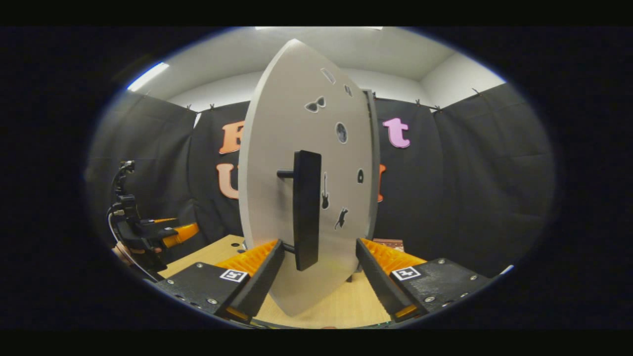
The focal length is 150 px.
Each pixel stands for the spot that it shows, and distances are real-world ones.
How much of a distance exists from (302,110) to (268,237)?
180mm

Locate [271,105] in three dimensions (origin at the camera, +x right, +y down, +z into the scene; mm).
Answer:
(-49, -104, 131)

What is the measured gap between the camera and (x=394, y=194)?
34.07 inches

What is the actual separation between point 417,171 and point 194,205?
5.516ft

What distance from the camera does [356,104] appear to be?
312mm

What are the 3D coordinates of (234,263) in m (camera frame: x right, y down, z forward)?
(-0.065, 0.066, 0.090)

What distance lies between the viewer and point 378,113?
0.81 metres

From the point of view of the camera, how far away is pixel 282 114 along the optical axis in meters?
0.14

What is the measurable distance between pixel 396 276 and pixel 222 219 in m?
1.30

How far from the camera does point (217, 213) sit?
1.03 meters

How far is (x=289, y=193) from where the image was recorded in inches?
6.51

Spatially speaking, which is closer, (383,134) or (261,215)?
(261,215)

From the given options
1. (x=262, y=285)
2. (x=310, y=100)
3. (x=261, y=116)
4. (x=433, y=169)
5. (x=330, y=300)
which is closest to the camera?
(x=262, y=285)

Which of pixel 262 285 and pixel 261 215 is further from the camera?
pixel 261 215

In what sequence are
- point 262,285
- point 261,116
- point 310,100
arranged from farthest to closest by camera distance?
point 310,100 > point 261,116 > point 262,285

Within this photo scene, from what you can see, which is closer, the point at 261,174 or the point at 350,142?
the point at 261,174

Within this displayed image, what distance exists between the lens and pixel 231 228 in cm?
104.9

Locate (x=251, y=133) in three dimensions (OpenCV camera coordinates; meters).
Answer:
(-0.061, -0.060, 0.120)

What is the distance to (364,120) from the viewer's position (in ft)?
1.16

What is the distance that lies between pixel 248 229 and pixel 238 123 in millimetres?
1122

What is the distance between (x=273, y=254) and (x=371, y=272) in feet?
0.28

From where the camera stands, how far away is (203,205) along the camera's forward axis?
3.110ft

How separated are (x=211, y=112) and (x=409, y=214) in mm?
1848
